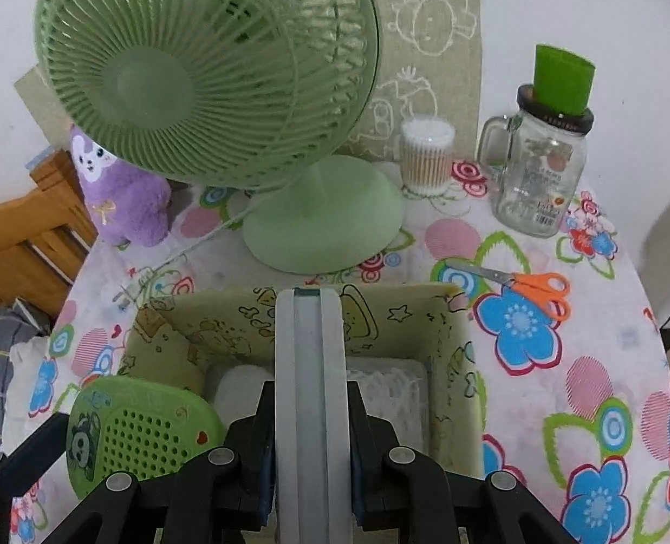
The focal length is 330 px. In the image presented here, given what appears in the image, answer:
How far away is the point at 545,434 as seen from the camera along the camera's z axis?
0.622 ft

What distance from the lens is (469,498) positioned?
0.063 m

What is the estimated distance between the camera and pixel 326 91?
146 mm

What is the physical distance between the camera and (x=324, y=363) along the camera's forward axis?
9.0cm

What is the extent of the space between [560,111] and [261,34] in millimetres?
229

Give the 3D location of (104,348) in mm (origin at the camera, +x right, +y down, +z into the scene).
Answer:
(-246, 77, 289)

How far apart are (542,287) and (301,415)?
0.891 ft

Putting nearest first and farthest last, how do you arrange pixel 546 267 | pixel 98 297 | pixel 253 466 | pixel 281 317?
pixel 253 466
pixel 281 317
pixel 546 267
pixel 98 297

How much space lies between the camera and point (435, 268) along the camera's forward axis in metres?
0.293

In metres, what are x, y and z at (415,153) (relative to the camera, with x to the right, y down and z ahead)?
(0.082, -0.121, 0.319)

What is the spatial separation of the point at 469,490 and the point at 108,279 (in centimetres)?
43.6

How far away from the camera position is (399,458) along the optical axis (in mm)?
74

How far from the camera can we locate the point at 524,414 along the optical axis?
20.3 cm

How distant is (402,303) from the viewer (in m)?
0.176

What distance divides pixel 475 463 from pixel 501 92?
38.6 centimetres

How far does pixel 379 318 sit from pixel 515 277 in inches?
6.66

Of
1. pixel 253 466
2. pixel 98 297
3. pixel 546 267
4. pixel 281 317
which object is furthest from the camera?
pixel 98 297

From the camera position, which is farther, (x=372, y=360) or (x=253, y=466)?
(x=372, y=360)

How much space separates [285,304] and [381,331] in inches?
4.27

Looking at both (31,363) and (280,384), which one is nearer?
(280,384)

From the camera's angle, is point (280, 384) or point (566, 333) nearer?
point (280, 384)

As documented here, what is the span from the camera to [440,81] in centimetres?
32.1

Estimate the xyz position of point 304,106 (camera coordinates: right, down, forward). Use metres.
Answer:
(-0.013, -0.081, 0.149)
